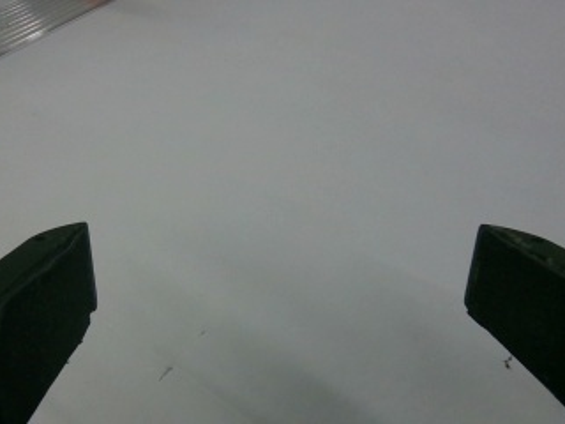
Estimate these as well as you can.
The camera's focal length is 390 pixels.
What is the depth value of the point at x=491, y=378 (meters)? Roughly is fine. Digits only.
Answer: 0.13
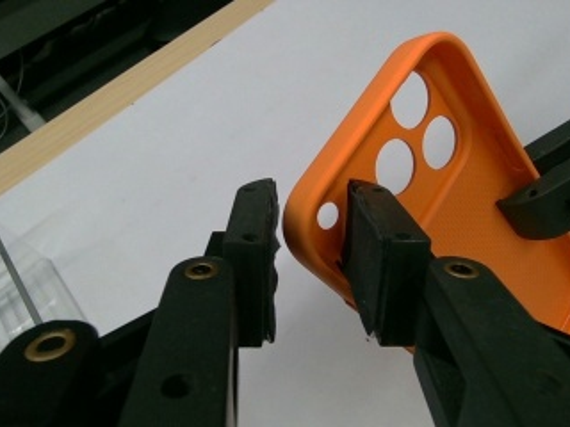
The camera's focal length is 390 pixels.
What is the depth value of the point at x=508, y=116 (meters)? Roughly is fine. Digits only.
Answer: 0.32
